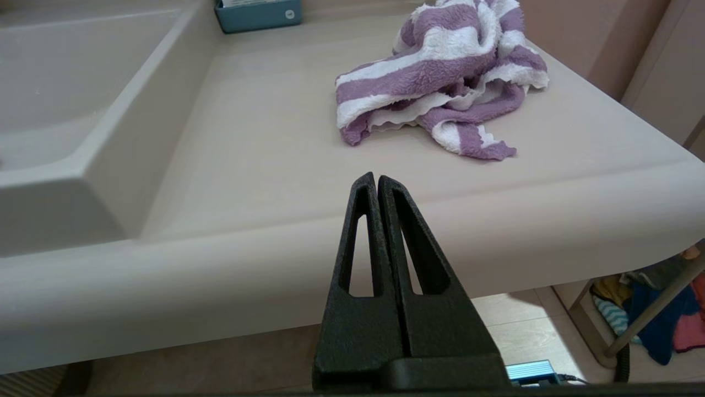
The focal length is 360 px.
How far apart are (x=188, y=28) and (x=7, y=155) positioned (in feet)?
0.91

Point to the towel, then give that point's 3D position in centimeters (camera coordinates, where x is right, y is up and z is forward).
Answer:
(438, 78), at (6.2, 9.0, 26.2)

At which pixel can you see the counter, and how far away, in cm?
(264, 138), 29.0 cm

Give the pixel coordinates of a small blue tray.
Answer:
(258, 14)

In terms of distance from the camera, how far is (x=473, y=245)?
0.22 meters

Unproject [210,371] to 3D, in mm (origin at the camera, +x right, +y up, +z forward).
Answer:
(-379, -450, 922)

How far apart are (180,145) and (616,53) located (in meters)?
0.59

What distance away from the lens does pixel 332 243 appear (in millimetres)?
212

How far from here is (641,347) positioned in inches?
35.28

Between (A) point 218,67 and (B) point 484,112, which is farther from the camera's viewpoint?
(A) point 218,67

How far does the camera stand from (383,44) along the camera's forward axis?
396mm

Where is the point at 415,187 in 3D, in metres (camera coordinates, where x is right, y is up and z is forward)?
(0.041, 0.009, 0.240)

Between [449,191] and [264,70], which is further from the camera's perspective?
[264,70]

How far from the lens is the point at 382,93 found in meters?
0.26

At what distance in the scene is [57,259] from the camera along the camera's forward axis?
0.21 m

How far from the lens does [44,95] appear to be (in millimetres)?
424

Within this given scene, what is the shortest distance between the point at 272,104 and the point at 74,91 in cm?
28.2

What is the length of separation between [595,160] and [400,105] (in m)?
0.14

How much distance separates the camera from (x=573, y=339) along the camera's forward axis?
92.7 cm
